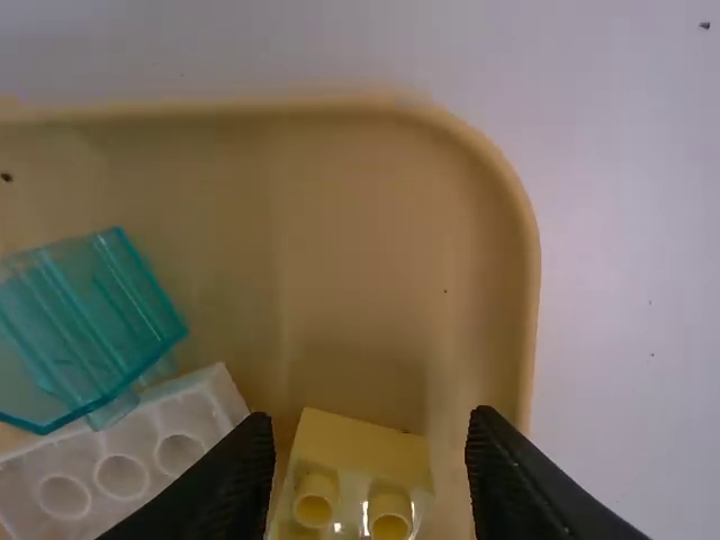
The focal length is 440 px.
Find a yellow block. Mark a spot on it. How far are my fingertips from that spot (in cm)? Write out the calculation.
Where the fingertips would meet: at (371, 433), depth ~ 9.5 cm
Yellow block: at (366, 446), depth ~ 9.9 cm
Forward = object depth - fingertip depth = 9.9 - 9.5 = 0.4 cm
Right of the fingertips ~ -0.1 cm
Down from the fingertips ~ 0.4 cm
Total distance = sqrt(forward**2 + right**2 + down**2) = sqrt(0.4**2 + (-0.1)**2 + 0.4**2) = 0.6 cm
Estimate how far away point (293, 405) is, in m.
0.112
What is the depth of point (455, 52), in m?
0.090
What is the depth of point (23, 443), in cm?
10.4
